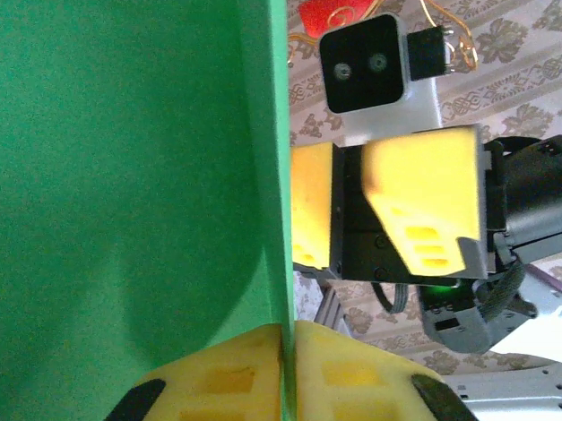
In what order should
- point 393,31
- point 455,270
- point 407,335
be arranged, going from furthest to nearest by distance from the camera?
point 407,335
point 393,31
point 455,270

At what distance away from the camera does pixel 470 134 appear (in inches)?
3.94

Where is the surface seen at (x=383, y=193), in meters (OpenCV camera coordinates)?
(0.028, -0.004, 0.095)

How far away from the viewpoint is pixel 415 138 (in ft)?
0.320

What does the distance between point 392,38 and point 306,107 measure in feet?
1.666

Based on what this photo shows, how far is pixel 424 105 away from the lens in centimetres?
17.5

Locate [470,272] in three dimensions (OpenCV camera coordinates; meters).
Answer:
(0.065, 0.022, 0.120)

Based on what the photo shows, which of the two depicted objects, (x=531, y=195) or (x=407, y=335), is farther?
(x=407, y=335)

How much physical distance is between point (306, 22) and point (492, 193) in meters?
0.373

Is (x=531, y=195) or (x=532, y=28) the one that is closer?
(x=531, y=195)

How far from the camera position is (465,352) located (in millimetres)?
252

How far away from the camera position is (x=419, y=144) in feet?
0.320

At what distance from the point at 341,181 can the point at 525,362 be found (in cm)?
56.2

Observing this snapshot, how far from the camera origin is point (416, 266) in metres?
0.127

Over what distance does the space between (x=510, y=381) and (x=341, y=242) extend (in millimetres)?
346

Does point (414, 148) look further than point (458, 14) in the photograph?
No

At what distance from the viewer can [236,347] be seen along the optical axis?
75mm

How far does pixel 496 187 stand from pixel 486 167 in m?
0.011

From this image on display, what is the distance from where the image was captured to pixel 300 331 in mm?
83

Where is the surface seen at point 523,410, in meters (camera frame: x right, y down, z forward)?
(0.247, 0.204, 0.351)

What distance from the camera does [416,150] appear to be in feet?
0.319

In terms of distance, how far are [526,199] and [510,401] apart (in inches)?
11.08

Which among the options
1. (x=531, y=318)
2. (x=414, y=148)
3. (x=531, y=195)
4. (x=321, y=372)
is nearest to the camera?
(x=321, y=372)
